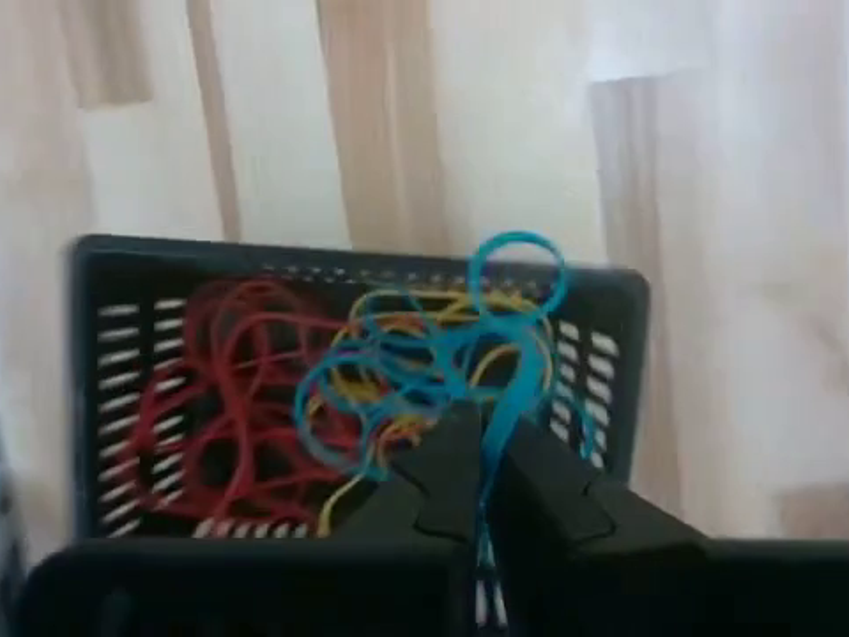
Input: The black bin @ x=175, y=319 sits on which side of the fingers, left or right?
(1) left (2) right
Output: 1
Input: Teleop check — nudging the hand 4 cm forward, would it still be short of the black bin @ x=175, y=319?
(1) Yes (2) No
Output: 1
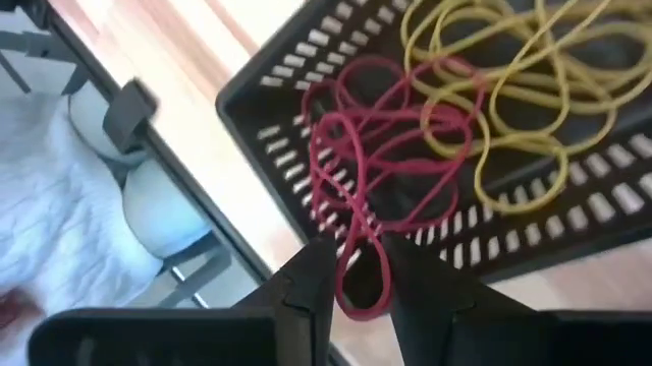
Input: The bin @ x=601, y=218 sits on which side of the fingers, left or right?
(1) left (2) right
Output: 2
